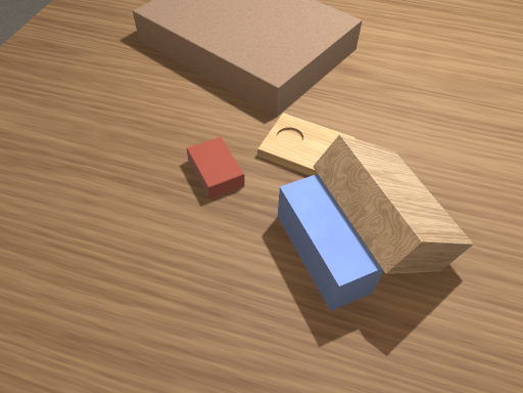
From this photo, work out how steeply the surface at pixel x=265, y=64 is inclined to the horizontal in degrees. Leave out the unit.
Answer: 0
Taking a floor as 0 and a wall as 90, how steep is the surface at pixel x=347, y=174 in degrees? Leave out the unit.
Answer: 55
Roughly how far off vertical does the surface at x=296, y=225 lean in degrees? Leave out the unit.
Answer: 1
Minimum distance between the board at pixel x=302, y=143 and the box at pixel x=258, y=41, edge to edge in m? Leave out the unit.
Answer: 0.008
